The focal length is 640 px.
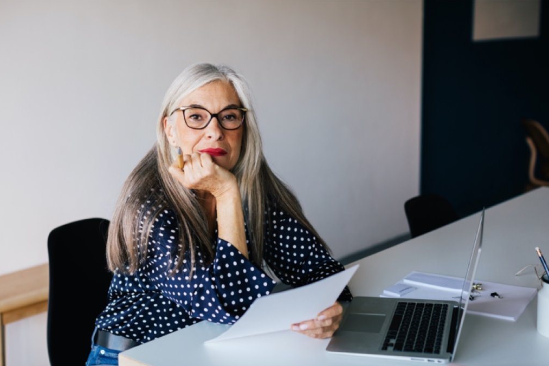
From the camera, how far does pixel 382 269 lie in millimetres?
1931

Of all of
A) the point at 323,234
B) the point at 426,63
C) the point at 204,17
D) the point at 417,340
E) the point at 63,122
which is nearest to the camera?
the point at 417,340

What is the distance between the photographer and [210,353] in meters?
1.40

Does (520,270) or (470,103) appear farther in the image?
(470,103)

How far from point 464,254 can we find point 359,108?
100 inches

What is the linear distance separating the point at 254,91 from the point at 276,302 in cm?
251

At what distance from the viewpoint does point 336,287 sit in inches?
53.3

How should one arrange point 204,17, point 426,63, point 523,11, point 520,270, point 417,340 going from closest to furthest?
1. point 417,340
2. point 520,270
3. point 204,17
4. point 426,63
5. point 523,11

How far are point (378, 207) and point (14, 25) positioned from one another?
2994 mm

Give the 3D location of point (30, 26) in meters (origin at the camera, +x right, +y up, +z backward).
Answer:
(-1.00, 0.64, -2.64)

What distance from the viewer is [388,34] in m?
4.65

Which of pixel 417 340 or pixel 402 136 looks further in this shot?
pixel 402 136

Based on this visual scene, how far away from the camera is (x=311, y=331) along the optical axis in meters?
1.43

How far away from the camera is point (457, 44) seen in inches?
223

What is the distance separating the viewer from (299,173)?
4051 mm

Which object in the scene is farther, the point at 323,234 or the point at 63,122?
the point at 323,234

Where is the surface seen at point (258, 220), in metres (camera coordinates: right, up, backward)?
(-0.05, -0.11, -1.88)

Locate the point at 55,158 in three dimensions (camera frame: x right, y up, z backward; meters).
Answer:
(-0.95, 0.11, -2.78)

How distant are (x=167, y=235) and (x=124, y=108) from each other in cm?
157

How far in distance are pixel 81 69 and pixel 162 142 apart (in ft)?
4.12

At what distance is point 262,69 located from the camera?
3.71 m

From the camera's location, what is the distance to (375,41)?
14.9ft

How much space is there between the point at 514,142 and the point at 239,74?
5.53 m
